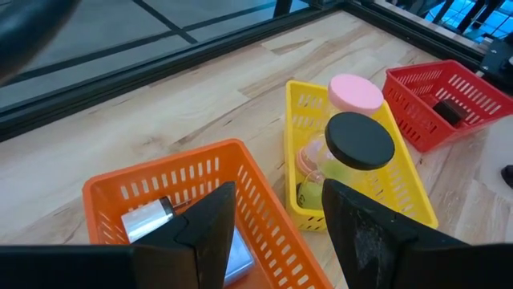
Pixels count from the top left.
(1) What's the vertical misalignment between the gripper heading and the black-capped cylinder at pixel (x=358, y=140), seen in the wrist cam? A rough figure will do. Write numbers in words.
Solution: two millimetres up
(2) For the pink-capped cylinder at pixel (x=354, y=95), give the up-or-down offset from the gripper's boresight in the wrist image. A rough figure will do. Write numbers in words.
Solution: twenty-five millimetres up
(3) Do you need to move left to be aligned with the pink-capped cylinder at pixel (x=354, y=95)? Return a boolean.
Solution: false
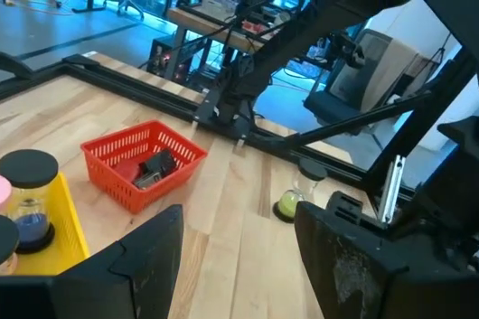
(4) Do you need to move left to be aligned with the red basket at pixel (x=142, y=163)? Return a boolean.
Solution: true
